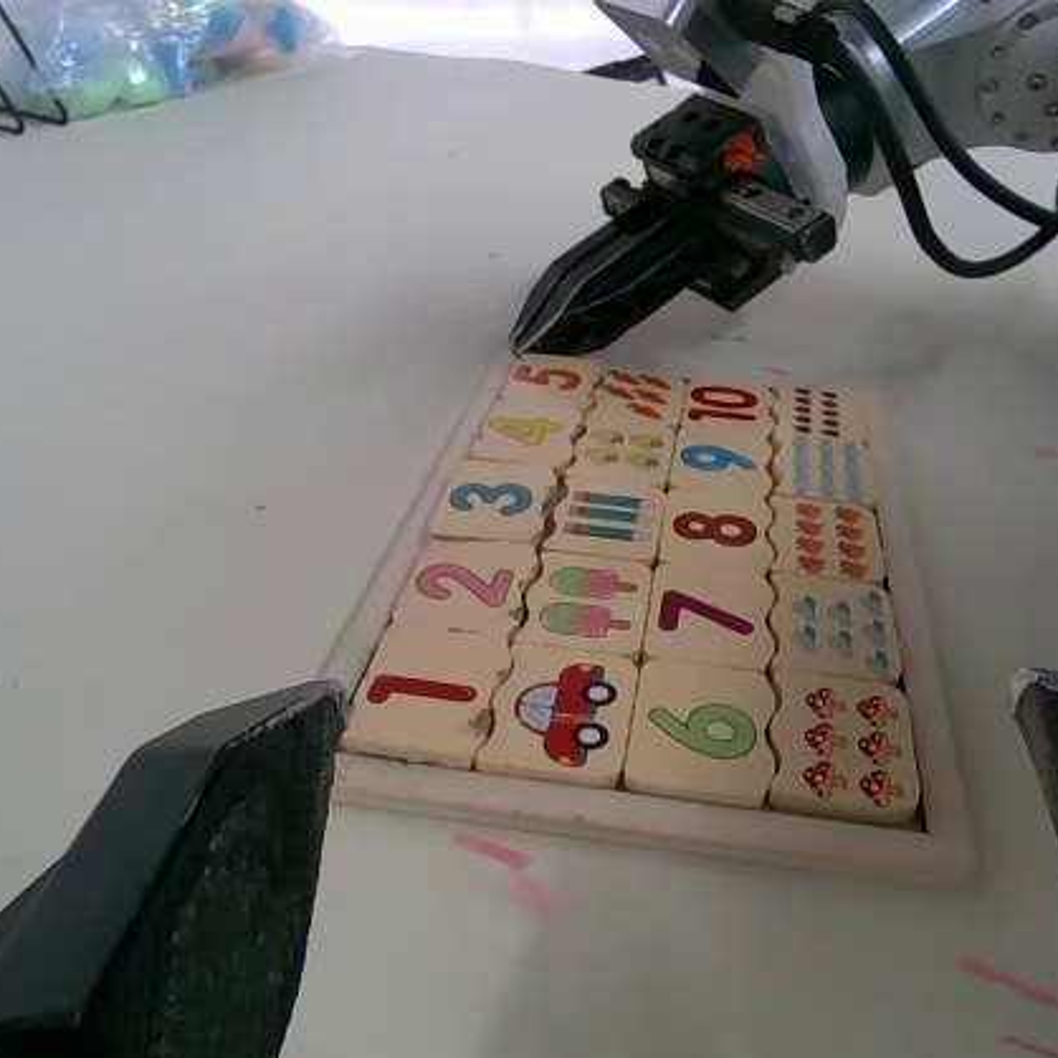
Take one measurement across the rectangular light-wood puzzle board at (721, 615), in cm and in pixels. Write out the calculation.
Real size: about 12.8 cm
Edges: (379, 574), (929, 641)
Apparent size = sqrt((929 - 379)^2 + (641 - 574)^2) = 554 px
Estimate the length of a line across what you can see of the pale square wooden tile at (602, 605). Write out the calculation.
Real size: about 2.7 cm
Edges: (528, 595), (646, 611)
Apparent size = sqrt((646 - 528)^2 + (611 - 595)^2) = 119 px
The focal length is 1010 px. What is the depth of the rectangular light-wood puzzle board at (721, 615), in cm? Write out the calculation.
Distance from the camera = focal length * real size / apparent size = 1010 * 12.8 / 554 = 23.3 cm
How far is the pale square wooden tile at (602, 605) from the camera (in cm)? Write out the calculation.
Distance from the camera = focal length * real size / apparent size = 1010 * 2.7 / 119 = 22.9 cm
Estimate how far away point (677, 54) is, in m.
0.303
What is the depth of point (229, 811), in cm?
7.2
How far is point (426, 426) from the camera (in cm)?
30.1
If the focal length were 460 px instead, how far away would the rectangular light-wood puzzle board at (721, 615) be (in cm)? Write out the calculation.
Distance from the camera = focal length * real size / apparent size = 460 * 12.8 / 554 = 10.6 cm
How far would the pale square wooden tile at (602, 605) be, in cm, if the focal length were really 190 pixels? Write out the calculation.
Distance from the camera = focal length * real size / apparent size = 190 * 2.7 / 119 = 4.3 cm
